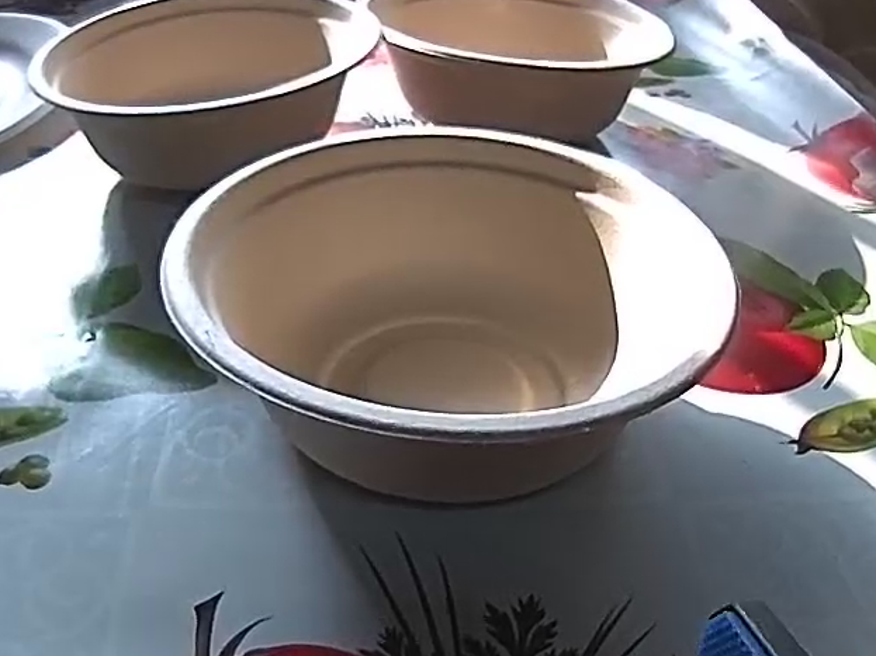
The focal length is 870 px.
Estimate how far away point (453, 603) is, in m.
0.174
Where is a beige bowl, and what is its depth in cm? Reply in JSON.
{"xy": [447, 315], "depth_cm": 25.0}
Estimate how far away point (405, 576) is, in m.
0.180
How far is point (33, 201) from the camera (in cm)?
31.6
